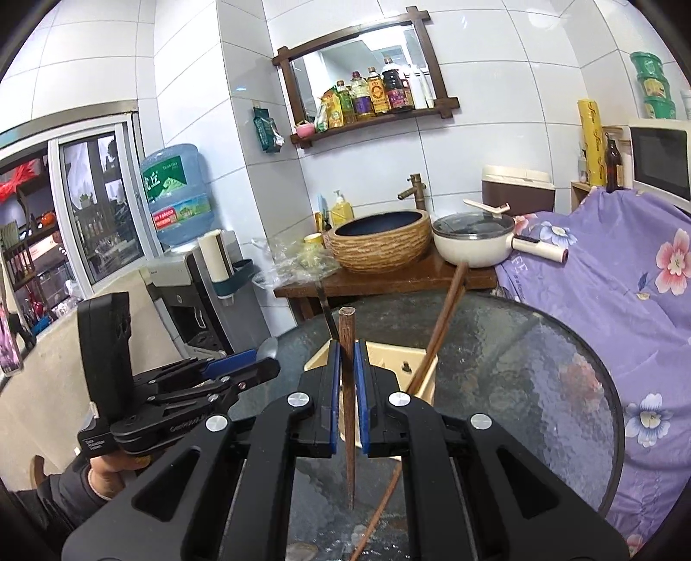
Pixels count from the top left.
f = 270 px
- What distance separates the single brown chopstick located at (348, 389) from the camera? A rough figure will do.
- 13 centimetres.
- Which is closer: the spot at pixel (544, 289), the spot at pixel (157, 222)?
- The spot at pixel (544, 289).
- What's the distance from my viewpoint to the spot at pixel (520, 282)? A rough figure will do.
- 65 centimetres.
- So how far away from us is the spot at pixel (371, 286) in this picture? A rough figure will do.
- 85 centimetres.
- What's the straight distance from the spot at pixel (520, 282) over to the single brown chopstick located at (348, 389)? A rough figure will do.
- 73 centimetres.
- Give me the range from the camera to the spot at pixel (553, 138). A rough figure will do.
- 77 centimetres.
